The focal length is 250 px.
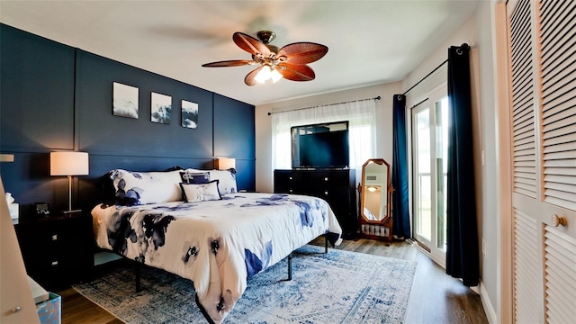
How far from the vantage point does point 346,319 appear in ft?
5.90

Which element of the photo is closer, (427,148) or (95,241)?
(95,241)

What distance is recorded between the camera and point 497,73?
1516 millimetres

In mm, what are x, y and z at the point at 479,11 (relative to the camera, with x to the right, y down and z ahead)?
(1574, -1240, 2031)

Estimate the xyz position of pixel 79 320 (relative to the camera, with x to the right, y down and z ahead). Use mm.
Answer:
(-1537, 1172, 1821)

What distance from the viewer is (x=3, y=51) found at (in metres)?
2.26

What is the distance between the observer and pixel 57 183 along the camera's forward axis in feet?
8.45

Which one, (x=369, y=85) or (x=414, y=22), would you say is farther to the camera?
(x=369, y=85)

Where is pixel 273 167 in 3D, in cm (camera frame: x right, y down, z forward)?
(-30, 12, 504)

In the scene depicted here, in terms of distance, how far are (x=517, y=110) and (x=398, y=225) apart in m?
2.65

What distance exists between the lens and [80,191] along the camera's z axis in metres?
2.73

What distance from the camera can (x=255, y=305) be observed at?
6.56 ft

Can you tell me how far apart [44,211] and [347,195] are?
11.8 ft

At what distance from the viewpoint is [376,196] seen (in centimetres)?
394

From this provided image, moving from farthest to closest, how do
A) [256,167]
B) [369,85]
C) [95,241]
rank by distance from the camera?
[256,167], [369,85], [95,241]

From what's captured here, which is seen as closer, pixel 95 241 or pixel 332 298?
pixel 332 298

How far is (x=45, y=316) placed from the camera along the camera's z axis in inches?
40.7

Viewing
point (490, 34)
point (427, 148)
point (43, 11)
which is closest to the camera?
point (490, 34)

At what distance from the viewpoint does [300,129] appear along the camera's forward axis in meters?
4.66

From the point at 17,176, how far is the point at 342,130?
4.05 meters

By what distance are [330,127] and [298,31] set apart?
216cm

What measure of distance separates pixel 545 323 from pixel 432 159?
2.24m

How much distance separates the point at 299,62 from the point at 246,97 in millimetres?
2532
